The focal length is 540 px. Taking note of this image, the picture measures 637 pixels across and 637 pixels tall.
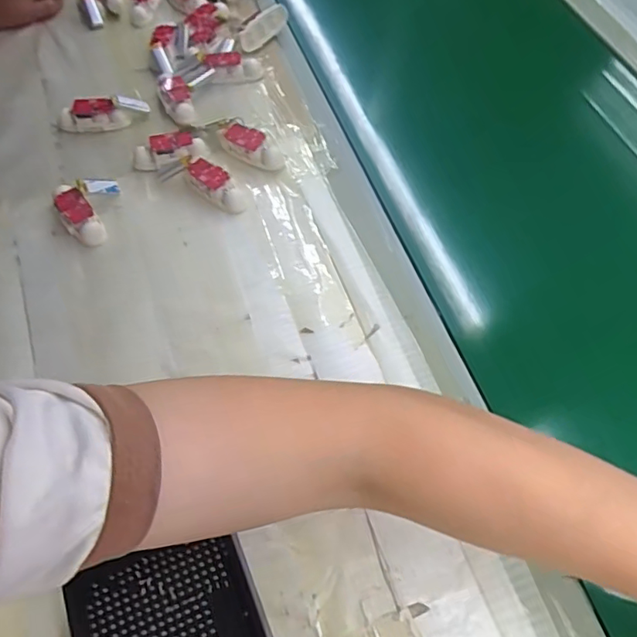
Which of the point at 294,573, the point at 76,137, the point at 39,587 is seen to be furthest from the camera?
the point at 76,137

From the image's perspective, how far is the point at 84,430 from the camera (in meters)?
0.18

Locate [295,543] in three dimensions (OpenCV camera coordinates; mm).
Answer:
(-13, 133, 321)

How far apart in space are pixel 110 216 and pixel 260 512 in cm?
33.1

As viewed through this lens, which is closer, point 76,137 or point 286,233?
point 286,233

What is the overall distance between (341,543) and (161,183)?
1.083ft

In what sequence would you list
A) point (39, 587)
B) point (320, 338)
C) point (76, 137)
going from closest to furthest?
point (39, 587)
point (320, 338)
point (76, 137)

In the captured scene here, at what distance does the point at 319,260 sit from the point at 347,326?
6.5cm

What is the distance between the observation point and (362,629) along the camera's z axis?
11.76 inches

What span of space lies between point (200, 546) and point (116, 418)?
0.472 ft

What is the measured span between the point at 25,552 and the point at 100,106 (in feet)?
1.50

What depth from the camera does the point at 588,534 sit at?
21.6 cm

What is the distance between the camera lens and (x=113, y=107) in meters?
0.51

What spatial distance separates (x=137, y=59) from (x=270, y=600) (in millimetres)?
556

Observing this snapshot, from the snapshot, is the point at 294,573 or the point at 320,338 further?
the point at 320,338

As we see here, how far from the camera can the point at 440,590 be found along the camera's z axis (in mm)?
307

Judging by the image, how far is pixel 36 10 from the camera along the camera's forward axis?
0.68 m

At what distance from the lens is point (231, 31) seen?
58.8 centimetres

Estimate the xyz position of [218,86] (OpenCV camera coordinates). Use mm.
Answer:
(-100, -233, 545)

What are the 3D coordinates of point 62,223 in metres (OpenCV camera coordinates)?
(-0.208, -0.078, 0.442)

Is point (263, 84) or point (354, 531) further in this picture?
point (263, 84)

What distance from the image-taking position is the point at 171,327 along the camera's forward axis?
1.333 ft

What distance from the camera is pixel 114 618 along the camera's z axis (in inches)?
11.33
